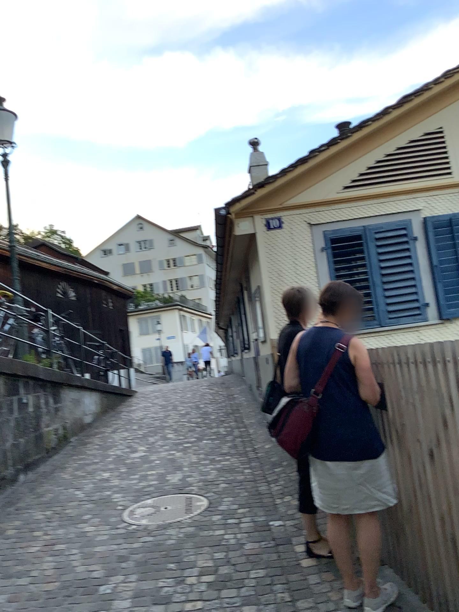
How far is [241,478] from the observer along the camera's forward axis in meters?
4.89

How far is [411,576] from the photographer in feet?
8.01

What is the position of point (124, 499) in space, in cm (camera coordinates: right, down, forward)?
(-92, 177, 449)

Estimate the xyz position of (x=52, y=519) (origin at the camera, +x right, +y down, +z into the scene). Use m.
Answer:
(-1.43, 1.79, 4.14)

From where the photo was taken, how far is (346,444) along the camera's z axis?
247cm

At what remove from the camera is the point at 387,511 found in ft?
8.62

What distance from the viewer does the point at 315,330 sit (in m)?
2.64

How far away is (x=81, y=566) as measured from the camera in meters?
3.26

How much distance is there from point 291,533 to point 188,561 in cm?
75

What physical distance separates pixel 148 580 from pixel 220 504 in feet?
4.19

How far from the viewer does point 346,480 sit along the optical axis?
8.04ft

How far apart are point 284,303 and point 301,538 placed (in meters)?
1.58

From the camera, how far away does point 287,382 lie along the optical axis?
2.68m

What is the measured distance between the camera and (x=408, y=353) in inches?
86.6

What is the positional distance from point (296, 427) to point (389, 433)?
1.47 ft

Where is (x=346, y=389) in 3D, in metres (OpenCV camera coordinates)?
(0.58, 0.44, 2.50)
